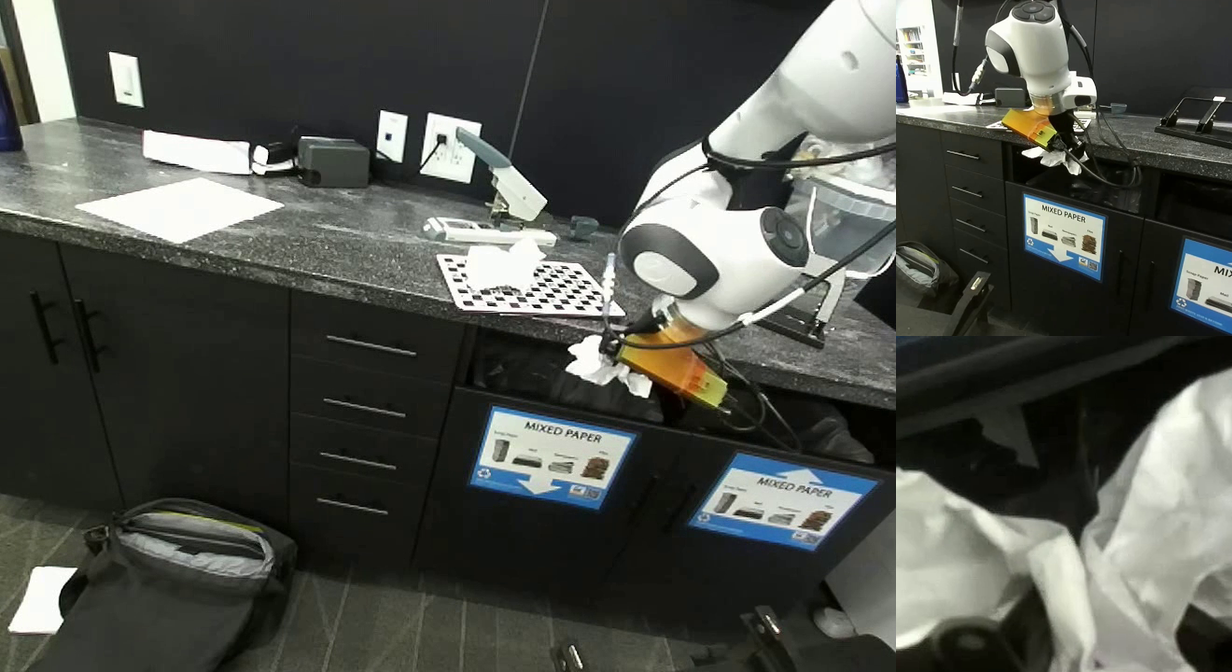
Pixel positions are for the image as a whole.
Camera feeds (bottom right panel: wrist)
does the spot at 1060,340 exceed 600 mm in distance from the camera
Answer yes or no. no
does the spot at 1057,599 exceed 200 mm in distance from the camera
Answer yes or no. no
does the spot at 1034,348 exceed 200 mm in distance from the camera
Answer yes or no. yes
does the spot at 991,387 exceed 140 mm in distance from the camera
Answer yes or no. yes
does the spot at 1047,614 exceed 91 mm in distance from the camera
Answer yes or no. yes
